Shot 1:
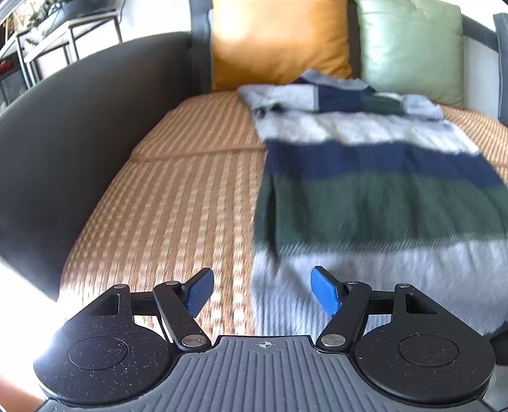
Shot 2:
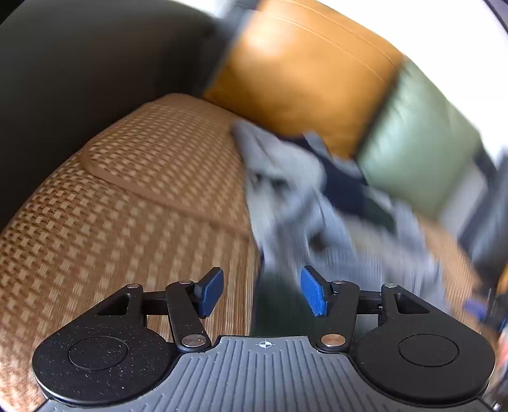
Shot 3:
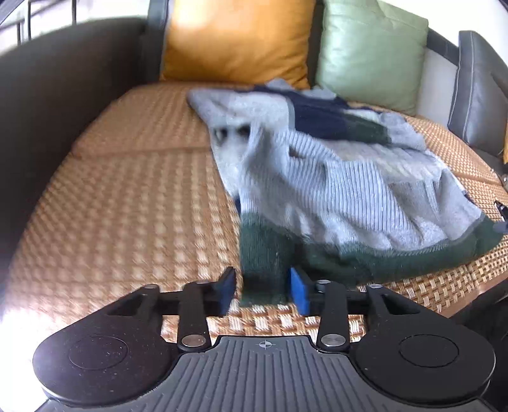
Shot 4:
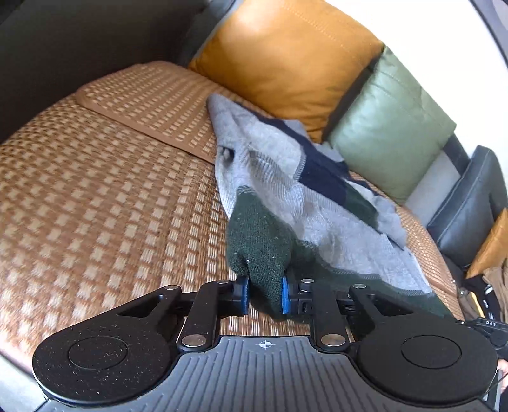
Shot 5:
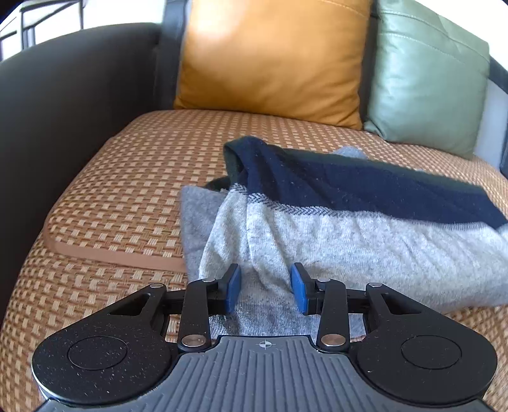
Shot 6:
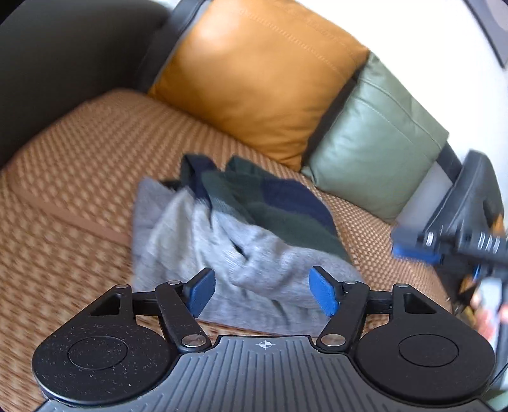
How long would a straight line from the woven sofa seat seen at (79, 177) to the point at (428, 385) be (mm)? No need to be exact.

about 339mm

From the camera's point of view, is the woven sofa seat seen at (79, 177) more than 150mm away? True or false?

true

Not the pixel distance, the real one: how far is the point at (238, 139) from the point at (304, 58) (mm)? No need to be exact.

about 244mm

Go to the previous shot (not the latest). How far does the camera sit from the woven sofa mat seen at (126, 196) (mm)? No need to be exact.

about 242mm

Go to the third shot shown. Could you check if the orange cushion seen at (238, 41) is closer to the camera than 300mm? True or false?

false

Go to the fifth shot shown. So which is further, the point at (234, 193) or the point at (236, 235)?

the point at (234, 193)

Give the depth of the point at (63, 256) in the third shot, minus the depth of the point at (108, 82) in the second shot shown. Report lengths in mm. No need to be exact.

-100mm

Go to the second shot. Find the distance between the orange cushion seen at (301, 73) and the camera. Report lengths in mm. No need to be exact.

about 498mm

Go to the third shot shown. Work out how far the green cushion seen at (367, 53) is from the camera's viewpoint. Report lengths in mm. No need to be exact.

about 534mm

